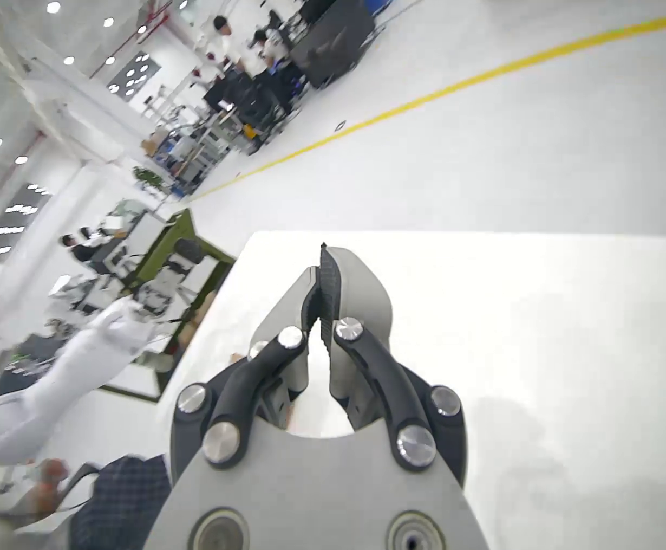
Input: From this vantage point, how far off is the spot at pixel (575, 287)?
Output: 9 inches
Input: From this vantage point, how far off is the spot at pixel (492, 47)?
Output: 57 inches
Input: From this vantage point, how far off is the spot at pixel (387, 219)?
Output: 53 inches
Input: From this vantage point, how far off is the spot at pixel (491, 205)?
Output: 39 inches
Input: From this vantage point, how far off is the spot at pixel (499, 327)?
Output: 10 inches
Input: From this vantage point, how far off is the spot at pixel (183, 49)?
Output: 189 inches
